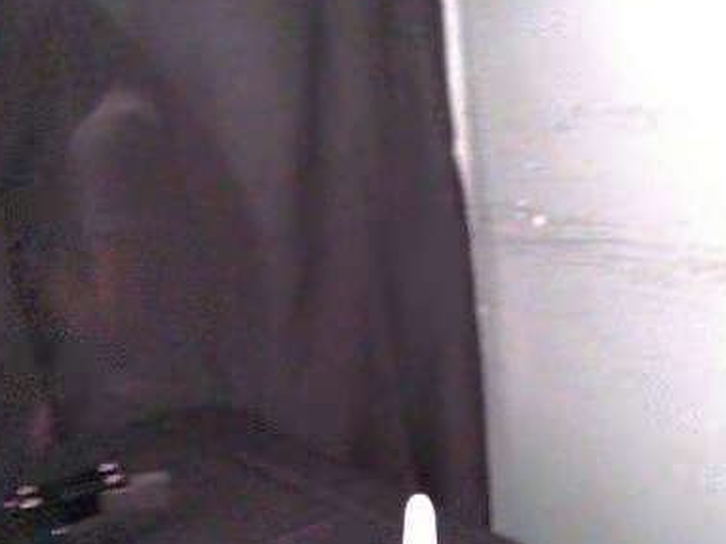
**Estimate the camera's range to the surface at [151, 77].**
0.789 meters

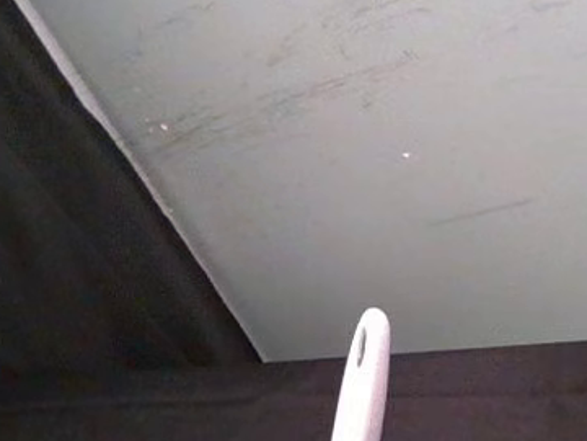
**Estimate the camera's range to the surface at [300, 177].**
0.823 meters

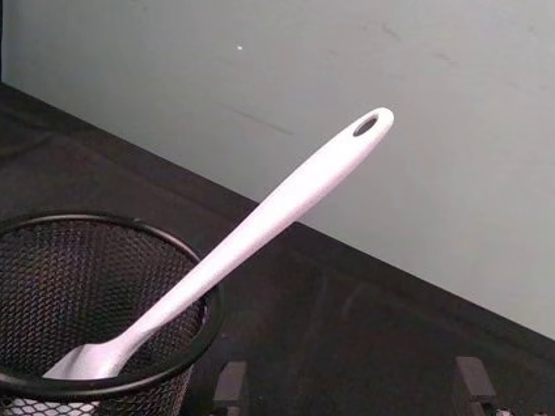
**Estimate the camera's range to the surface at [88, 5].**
0.803 meters

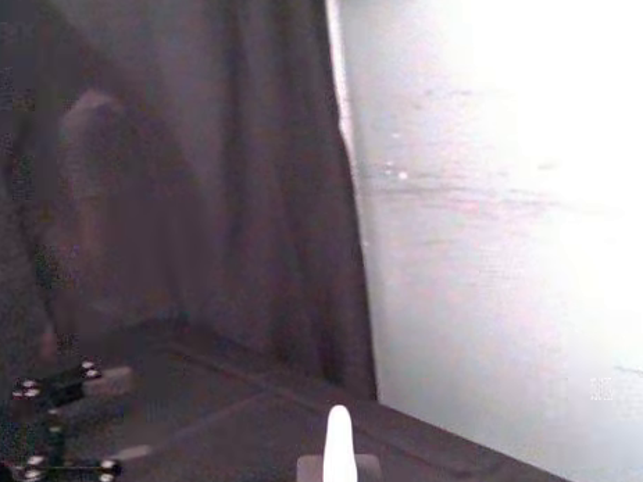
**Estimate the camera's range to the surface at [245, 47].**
0.828 meters

